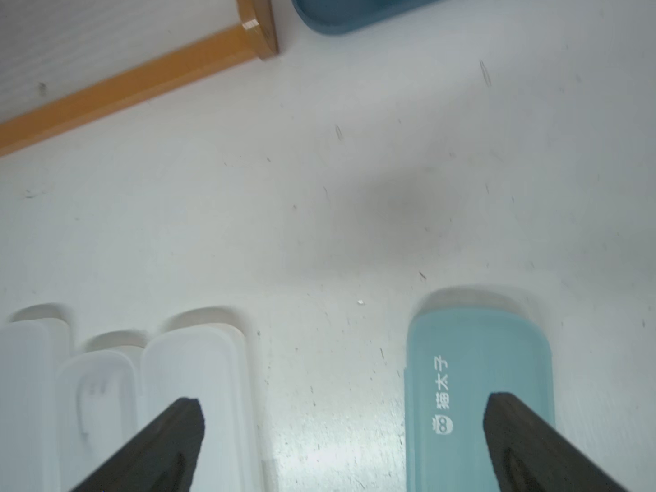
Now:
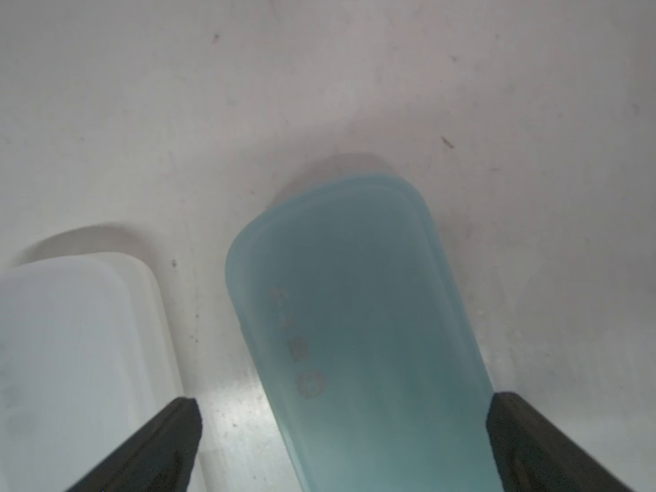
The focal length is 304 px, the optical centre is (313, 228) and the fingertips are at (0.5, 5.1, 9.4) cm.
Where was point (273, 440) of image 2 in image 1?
[310, 456]
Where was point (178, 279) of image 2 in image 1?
[260, 343]
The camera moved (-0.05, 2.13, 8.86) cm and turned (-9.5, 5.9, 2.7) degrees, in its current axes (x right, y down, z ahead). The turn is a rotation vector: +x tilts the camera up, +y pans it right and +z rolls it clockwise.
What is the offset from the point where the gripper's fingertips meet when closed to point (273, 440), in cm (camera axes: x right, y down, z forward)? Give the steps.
Match in image 1: (310, 456)
Lens distortion: small, but non-square pixels can throw off triangulation
Estimated depth ~ 12.5 cm
Right of the camera ~ -1.7 cm
Down from the camera ~ 8.1 cm
Offset = (right, down, depth) - fingertips = (-1.7, 8.1, 12.5) - (0.5, 5.1, 9.4) = (-2.2, 3.0, 3.1) cm
Between the fingers? no
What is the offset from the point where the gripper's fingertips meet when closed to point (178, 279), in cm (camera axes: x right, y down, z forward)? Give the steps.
Match in image 1: (260, 343)
Lens distortion: small
With the camera's turn undone = (260, 343) rotated by (9.5, -5.9, -2.7) degrees = (235, 293)
Parallax in x = 235 - 178 = 57 px
Pixels from centre = 235 - 313 = -78 px
Depth = (focal length * move right - pixels from centre * move ahead) / parallax = (304 * (-0.05) - (-78) * 8.86) / 57 = (-15.2 - (-691.08)) / 57 = 675.88 / 57 = 11.9 cm
Right of the camera ~ -5.3 cm
Down from the camera ~ 1.8 cm
Offset = (right, down, depth) - fingertips = (-5.3, 1.8, 11.9) - (0.5, 5.1, 9.4) = (-5.8, -3.3, 2.5) cm
Between the fingers? no
